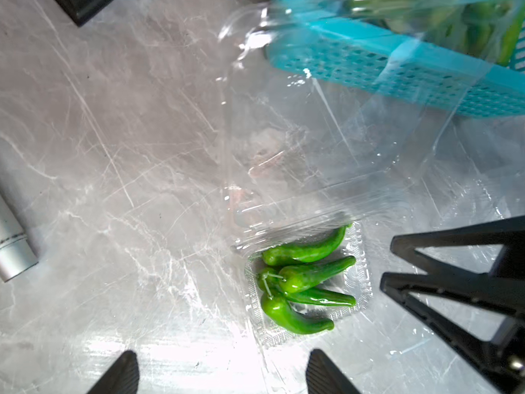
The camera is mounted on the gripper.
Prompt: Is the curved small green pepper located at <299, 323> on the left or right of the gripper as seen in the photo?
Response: Right.

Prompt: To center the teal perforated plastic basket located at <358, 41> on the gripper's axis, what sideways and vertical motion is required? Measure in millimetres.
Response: 81 millimetres to the right, then 109 millimetres up.

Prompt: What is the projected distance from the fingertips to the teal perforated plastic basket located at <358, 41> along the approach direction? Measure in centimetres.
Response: 12.3 centimetres.

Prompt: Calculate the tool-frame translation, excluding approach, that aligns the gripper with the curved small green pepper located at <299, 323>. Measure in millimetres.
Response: 70 millimetres to the right, then 103 millimetres down.

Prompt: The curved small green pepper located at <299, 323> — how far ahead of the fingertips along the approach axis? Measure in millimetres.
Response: 111 millimetres.

